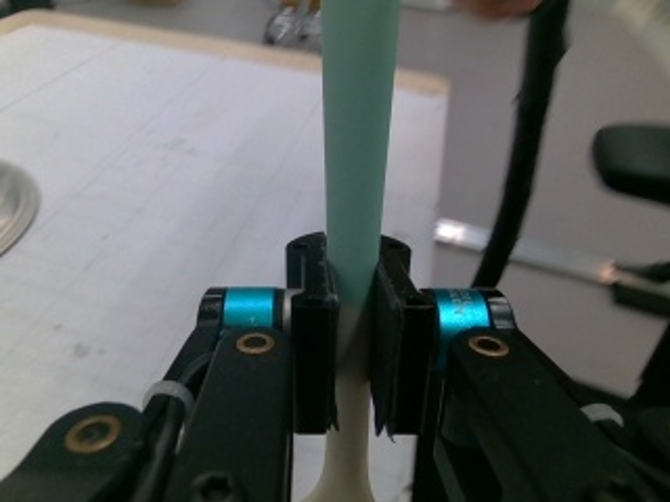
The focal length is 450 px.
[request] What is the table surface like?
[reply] It is a white, slightly marked surface with a light wood-coloured edge.
[request] I'd like to know which is nearer the camera: the spot at pixel 231,134 or the slim mint-green plastic stick seen at 359,134.
[reply] the slim mint-green plastic stick seen at 359,134
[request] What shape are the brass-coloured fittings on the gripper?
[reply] Round rings
[request] The spot at pixel 562,189 further away than the spot at pixel 109,254? (yes/no)
[reply] yes
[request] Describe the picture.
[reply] A black gripper with bright blue metal parts holds an upright utensil-like object with a green upper part and a pale lower part, beside a white table.
[request] How far into the scene is the spot at pixel 403,352, counting from the camera? (Unit: cm)
[reply] about 8.0 cm
[request] How far are the slim mint-green plastic stick seen at 359,134 and the spot at pixel 403,352 from each other? (Unit: cm)
[reply] about 3.8 cm
